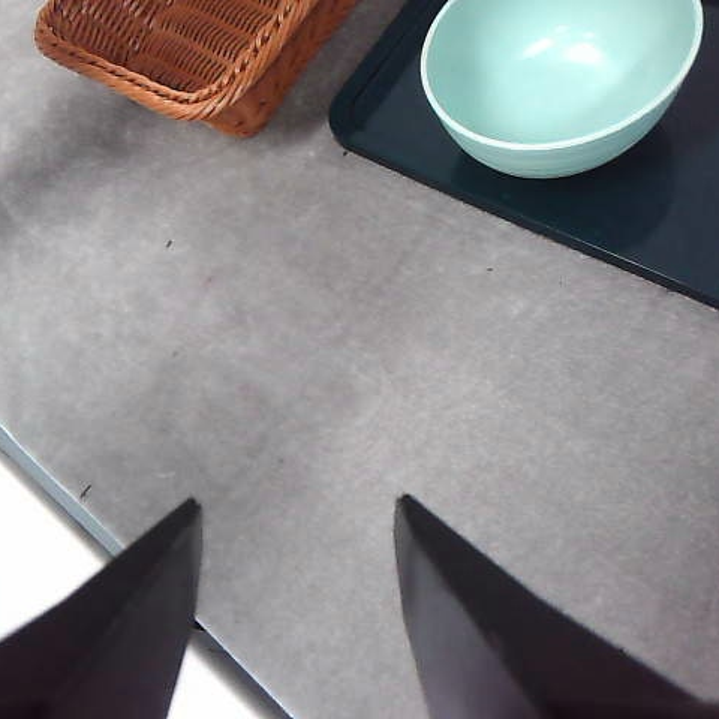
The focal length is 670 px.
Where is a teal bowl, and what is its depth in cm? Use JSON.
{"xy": [544, 89], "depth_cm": 36.6}
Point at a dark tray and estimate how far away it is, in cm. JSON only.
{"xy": [670, 213], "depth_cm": 32.0}
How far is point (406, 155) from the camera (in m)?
0.385
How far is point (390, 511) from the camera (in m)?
0.317
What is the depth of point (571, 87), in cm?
36.0
